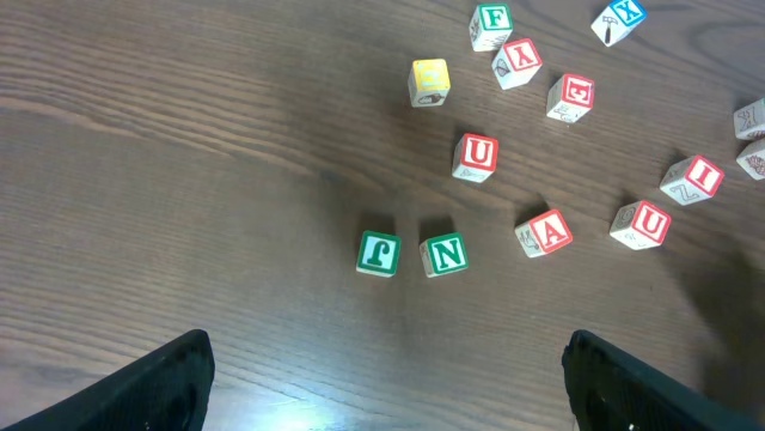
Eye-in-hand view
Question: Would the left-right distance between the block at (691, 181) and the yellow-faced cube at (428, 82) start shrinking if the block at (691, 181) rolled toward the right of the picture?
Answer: no

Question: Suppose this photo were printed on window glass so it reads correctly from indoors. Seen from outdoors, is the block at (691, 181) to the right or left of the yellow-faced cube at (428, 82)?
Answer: left

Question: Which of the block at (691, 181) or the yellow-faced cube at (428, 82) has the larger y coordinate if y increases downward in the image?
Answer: the block

